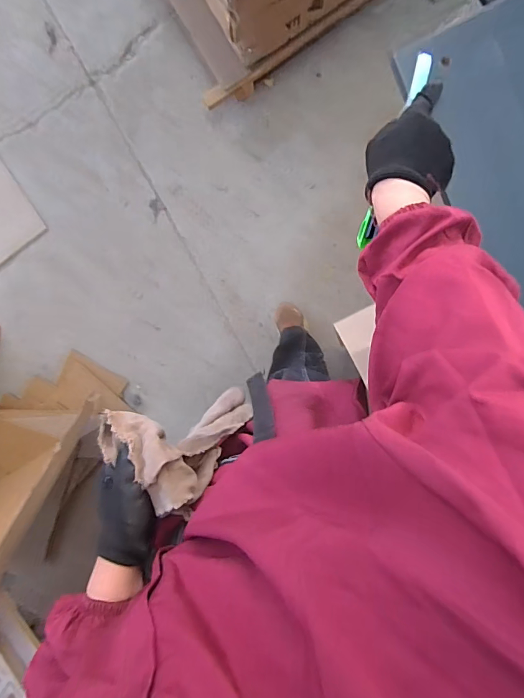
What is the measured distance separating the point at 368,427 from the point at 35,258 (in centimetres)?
136.7

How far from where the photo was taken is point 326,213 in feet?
3.990

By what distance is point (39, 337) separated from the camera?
4.391ft

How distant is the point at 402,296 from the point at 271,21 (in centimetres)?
93.6

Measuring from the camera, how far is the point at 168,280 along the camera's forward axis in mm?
1282

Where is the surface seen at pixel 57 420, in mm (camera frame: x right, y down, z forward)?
(-698, 243, 1352)

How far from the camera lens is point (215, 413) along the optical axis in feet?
1.887

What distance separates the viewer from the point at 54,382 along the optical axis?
131.5 centimetres

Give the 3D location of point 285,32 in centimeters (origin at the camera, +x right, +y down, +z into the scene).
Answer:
(5.9, -78.5, 98.2)

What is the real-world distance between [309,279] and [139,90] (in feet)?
2.431

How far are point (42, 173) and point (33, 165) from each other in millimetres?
31

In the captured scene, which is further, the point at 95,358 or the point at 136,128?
the point at 95,358

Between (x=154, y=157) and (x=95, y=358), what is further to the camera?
(x=95, y=358)

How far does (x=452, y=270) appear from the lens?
0.311m

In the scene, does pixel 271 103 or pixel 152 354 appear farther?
pixel 152 354

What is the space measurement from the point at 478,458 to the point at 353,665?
12.7 centimetres

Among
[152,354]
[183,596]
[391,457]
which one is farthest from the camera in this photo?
[152,354]

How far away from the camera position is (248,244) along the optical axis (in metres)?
1.213

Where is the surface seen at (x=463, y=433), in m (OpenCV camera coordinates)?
(0.121, 0.051, 0.239)

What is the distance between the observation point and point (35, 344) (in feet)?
4.389

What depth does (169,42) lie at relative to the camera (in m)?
1.114

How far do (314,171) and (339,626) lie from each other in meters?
1.200

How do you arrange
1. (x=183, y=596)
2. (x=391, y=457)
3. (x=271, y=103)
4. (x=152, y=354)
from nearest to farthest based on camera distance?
(x=391, y=457), (x=183, y=596), (x=271, y=103), (x=152, y=354)
